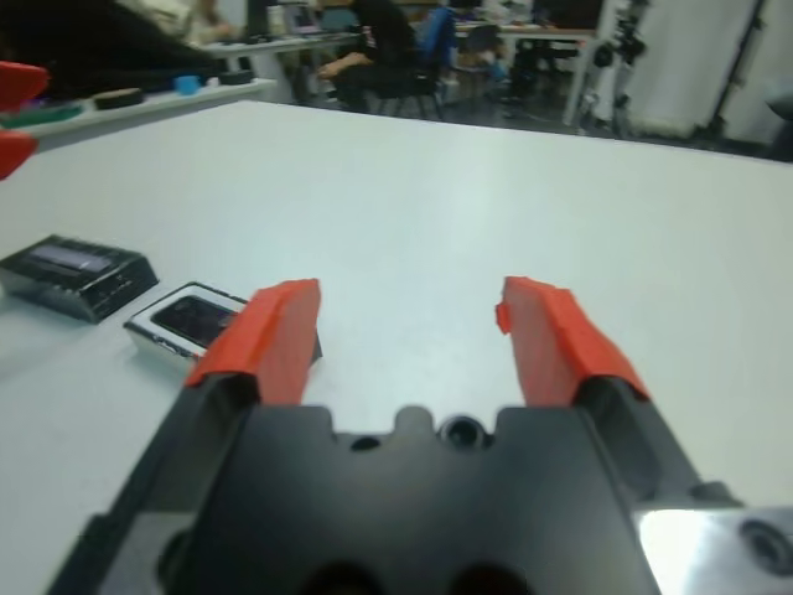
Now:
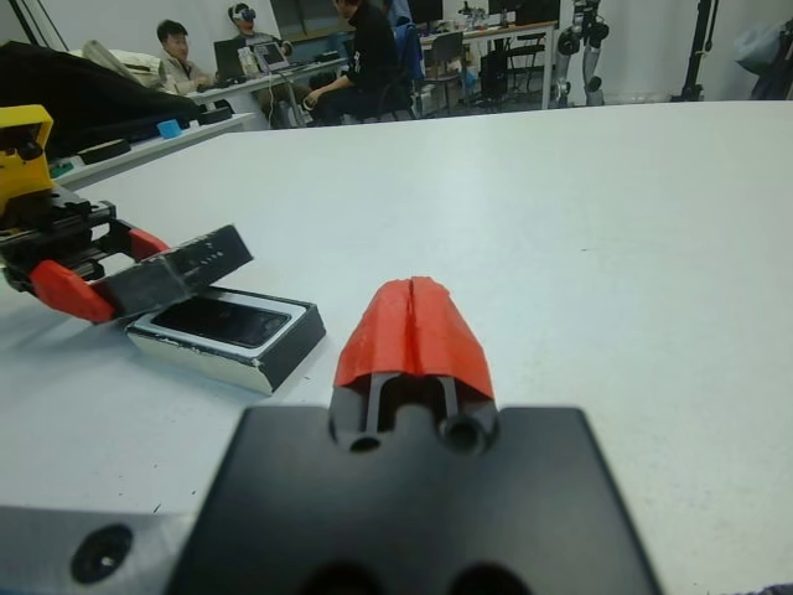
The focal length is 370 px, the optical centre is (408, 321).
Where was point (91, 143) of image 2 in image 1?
[106, 87]
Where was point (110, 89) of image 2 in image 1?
[132, 35]
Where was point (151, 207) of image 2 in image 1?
[159, 174]
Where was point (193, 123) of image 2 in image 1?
[213, 81]
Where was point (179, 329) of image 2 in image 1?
[173, 329]
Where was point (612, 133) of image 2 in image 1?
[627, 174]
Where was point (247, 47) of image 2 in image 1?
[278, 6]
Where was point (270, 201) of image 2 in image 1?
[280, 189]
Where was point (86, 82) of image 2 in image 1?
[108, 24]
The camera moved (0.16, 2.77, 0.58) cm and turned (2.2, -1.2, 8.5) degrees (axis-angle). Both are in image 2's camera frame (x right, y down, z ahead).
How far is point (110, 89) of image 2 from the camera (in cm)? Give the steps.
In image 1: (132, 35)
Lens distortion: too large to triangulate
Estimated depth ~ 99.5 cm
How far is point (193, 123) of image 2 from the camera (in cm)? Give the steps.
In image 1: (213, 81)
Lens distortion: small
With the camera's turn undone = (213, 81) rotated by (-2.2, 1.2, -8.5) degrees = (196, 133)
Parallax in y = 133 - 123 = 10 px
Pixels from centre = 133 - 321 = -188 px
Depth = (focal length * move down - pixels from centre * move ahead) / parallax = (370 * 2.77 - (-188) * 0.58) / 10 = (1024.9 - (-109.04)) / 10 = 1133.94 / 10 = 113.4 cm
